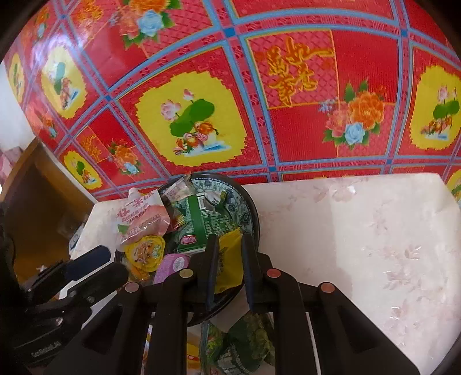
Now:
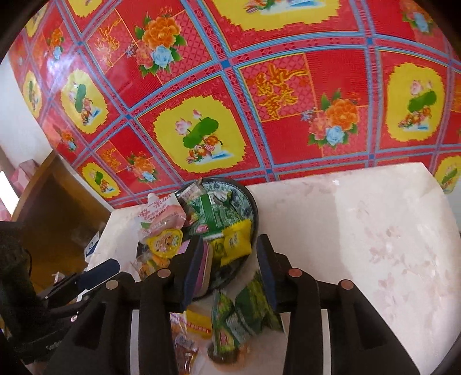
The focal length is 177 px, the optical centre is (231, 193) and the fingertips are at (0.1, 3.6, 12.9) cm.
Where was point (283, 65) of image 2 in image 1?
[304, 41]
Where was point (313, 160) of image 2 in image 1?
[325, 160]
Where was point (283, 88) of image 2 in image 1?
[301, 69]
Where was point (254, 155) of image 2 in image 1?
[256, 149]
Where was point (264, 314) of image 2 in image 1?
[265, 355]
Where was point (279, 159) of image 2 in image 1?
[286, 156]
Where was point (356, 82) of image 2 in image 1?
[385, 75]
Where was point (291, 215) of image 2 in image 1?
[295, 224]
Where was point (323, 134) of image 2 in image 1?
[342, 131]
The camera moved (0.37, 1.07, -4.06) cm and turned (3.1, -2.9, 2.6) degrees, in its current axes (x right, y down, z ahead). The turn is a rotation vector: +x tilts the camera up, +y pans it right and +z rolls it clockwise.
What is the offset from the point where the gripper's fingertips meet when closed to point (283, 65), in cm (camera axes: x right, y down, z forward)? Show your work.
Match in image 1: (304, 41)
Lens distortion: too large to triangulate
Depth ≈ 12.8 cm
Right of the camera ≈ 4.8 cm
Down from the camera ≈ -11.8 cm
Offset = (right, down, depth) - fingertips = (4.8, -11.8, 12.8) - (0.1, 3.6, 12.9) = (4.7, -15.4, -0.1) cm
Between the fingers? no
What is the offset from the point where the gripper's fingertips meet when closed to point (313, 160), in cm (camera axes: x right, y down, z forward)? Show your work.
Match in image 1: (325, 160)
Lens distortion: too large to triangulate
Depth ≈ 20.6 cm
Right of the camera ≈ 10.4 cm
Down from the camera ≈ -4.1 cm
Offset = (right, down, depth) - fingertips = (10.4, -4.1, 20.6) - (0.1, 3.6, 12.9) = (10.3, -7.7, 7.7) cm
Between the fingers? no
